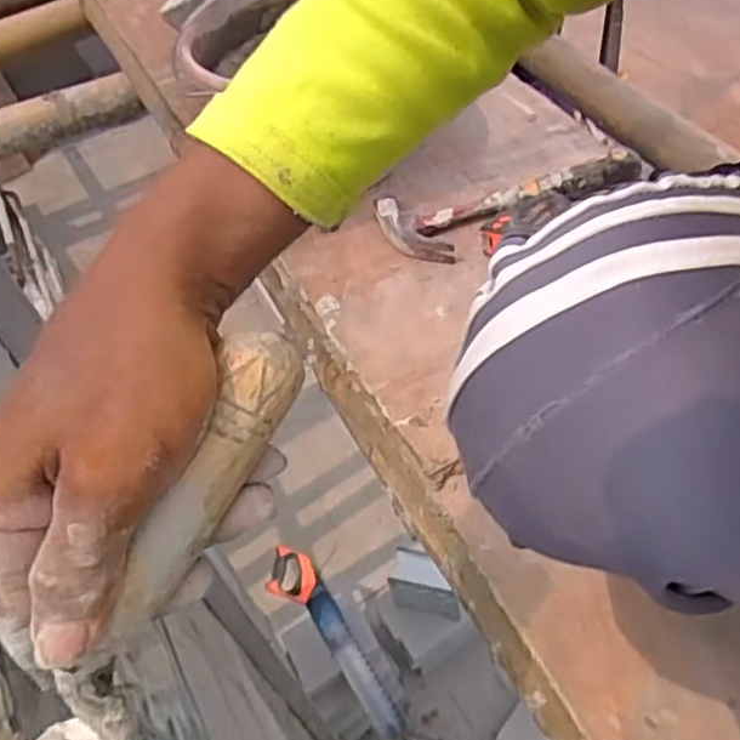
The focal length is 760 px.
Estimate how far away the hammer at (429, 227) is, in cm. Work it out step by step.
Edges: (380, 229), (647, 174)
Actual size parallel to the image plane ≈ 26.8 cm
Size in the image = √((647 - 380)² + (229 - 174)²) = 273 px
Distance from the camera = focal length · actual size / size in the image = 760 · 26.8 / 273 = 74.6 cm
